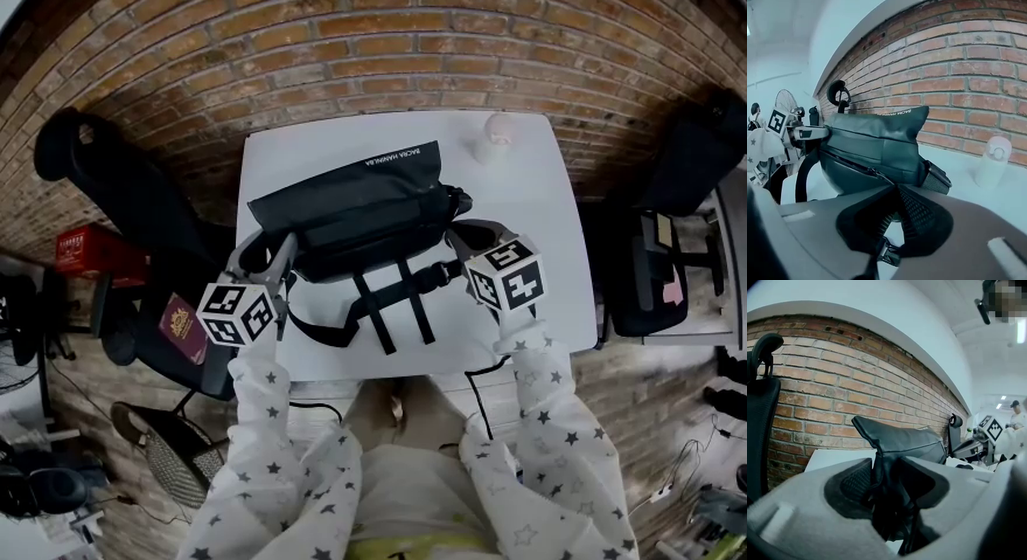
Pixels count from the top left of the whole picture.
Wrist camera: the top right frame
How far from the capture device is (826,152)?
23.1cm

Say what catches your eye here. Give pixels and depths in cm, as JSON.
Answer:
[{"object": "bag", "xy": [875, 142], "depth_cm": 15.7}]

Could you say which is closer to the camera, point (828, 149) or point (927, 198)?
point (927, 198)

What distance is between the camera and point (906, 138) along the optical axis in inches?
5.12

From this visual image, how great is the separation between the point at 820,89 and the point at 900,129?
2.20 metres

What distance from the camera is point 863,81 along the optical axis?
2.030ft

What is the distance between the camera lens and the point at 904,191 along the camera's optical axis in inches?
3.66

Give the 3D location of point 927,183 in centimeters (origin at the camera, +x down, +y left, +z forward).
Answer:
(5.9, -5.4, 11.4)

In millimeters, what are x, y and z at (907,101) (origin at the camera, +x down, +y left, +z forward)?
(-185, -99, 432)

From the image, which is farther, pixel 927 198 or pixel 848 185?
pixel 848 185

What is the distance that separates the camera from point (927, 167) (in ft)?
0.37

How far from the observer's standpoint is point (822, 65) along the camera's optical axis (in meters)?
0.80

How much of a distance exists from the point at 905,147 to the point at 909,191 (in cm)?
5.9

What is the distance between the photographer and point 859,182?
0.16 meters

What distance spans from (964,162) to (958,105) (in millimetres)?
216

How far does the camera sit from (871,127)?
0.582 ft

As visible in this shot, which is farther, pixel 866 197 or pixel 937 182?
pixel 937 182

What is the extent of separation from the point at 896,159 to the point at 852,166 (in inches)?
3.44
